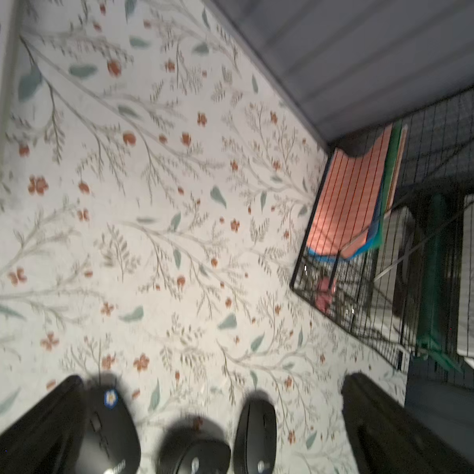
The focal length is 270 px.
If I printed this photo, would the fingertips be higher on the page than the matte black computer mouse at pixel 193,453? Yes
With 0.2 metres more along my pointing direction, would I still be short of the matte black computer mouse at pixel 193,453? No
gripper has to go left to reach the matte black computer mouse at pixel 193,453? Yes
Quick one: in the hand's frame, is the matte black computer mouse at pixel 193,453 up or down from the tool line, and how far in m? 0.234 metres down
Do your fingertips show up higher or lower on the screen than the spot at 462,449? Higher
